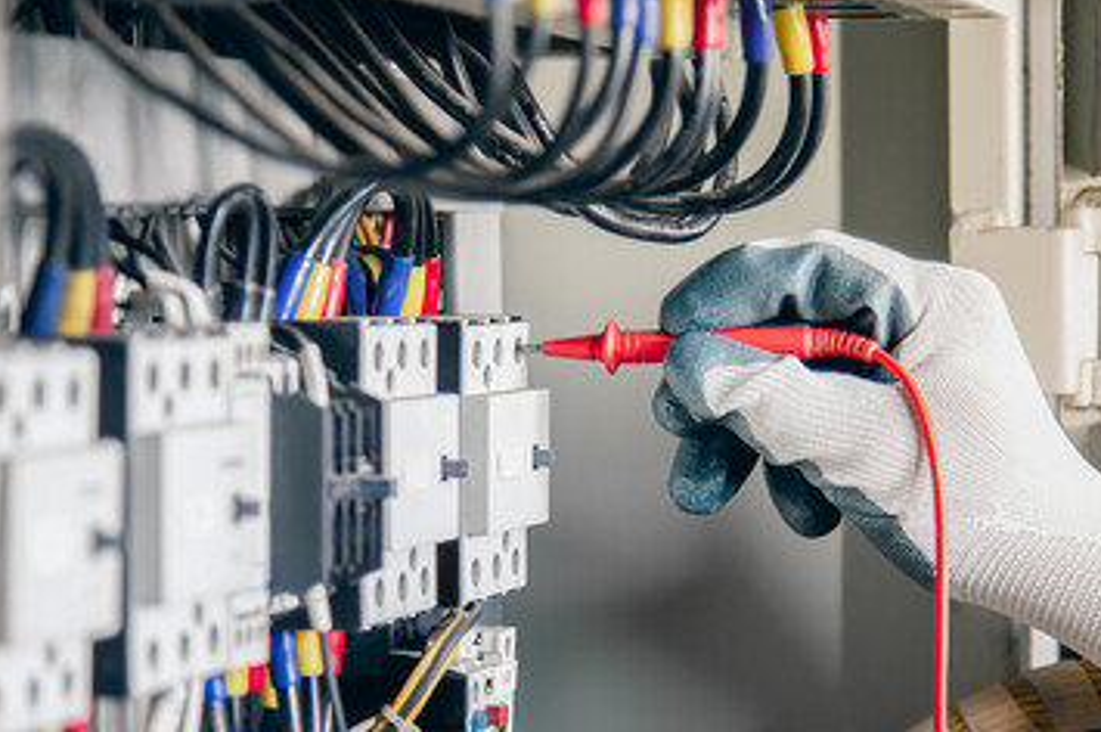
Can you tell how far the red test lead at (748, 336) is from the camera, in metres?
0.958 metres

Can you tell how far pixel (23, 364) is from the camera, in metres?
0.705 metres

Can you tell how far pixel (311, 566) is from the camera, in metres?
0.809 metres

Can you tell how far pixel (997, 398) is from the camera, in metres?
1.007 metres

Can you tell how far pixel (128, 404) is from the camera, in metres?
0.735 metres

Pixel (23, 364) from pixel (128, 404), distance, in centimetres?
4.1 centimetres

